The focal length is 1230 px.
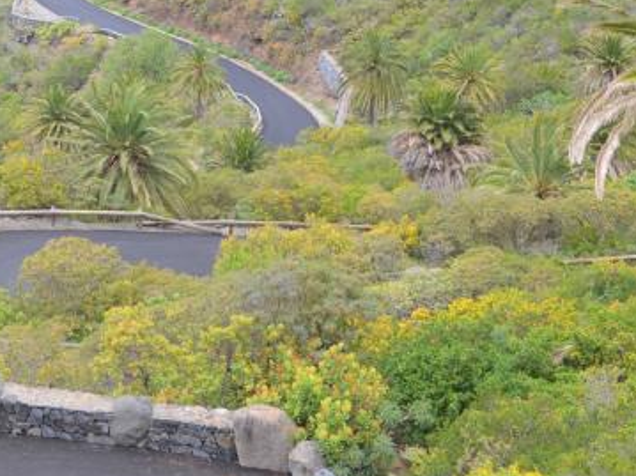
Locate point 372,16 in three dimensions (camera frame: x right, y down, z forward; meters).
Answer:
(2.54, -10.24, 56.71)

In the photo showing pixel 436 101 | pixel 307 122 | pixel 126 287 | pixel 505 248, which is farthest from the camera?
pixel 307 122

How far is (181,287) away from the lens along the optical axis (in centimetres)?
2170

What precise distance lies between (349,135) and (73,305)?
2133 cm

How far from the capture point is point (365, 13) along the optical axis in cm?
5707

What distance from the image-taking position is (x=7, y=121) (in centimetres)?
4903

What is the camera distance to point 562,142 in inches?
1127

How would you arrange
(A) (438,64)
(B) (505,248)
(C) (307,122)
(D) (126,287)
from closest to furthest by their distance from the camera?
(D) (126,287) < (B) (505,248) < (A) (438,64) < (C) (307,122)

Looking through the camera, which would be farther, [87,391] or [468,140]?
[468,140]

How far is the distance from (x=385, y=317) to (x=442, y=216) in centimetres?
932

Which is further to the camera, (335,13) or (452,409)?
(335,13)

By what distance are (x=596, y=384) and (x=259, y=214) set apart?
18.5 metres

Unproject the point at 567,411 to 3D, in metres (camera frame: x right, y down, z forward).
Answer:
(2.60, 1.80, 12.99)

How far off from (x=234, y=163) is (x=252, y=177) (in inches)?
160

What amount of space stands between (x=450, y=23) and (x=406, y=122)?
1708cm

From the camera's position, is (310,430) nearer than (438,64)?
Yes

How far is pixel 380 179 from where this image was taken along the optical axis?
35179mm

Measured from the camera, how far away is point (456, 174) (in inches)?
1333

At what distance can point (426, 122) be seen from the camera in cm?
3438

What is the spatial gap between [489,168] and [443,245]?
6042 mm

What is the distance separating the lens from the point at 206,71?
48105mm

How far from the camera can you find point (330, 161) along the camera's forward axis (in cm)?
3854

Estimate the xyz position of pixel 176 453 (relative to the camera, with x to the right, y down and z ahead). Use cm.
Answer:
(-163, 248, 1431)
